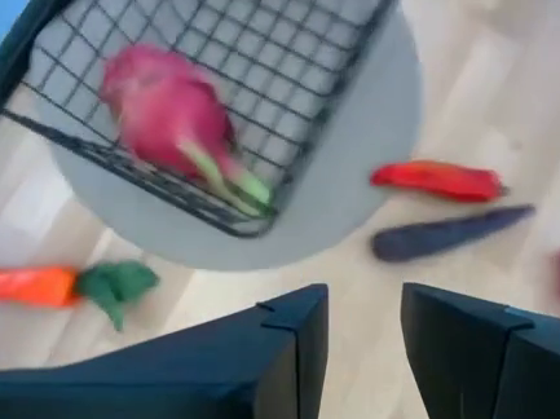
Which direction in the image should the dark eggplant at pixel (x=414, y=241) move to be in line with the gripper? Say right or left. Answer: left
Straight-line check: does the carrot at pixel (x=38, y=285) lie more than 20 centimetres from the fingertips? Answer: yep
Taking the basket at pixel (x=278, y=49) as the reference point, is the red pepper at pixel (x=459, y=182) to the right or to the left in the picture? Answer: right
